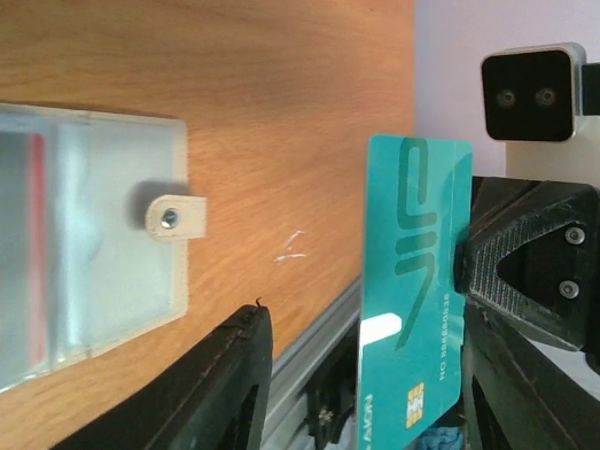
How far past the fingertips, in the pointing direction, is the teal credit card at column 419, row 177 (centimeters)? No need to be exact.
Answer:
4
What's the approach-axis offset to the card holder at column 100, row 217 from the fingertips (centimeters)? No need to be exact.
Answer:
9
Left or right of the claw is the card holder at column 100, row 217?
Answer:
left
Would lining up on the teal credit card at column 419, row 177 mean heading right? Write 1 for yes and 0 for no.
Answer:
1
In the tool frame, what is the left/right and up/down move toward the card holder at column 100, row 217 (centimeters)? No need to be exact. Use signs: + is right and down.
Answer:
(-11, 3)
